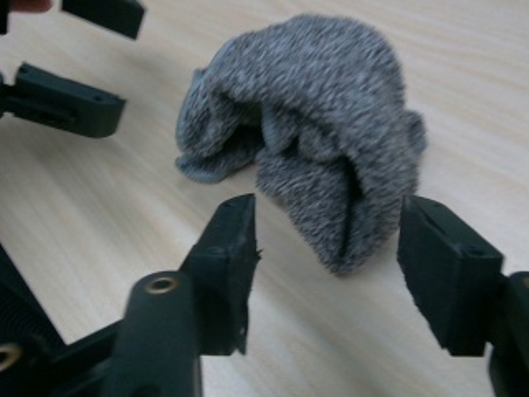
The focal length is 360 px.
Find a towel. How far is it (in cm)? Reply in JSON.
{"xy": [293, 106], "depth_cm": 14.1}
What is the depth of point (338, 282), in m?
0.157
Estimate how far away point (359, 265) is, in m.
0.158
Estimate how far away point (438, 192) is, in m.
0.175
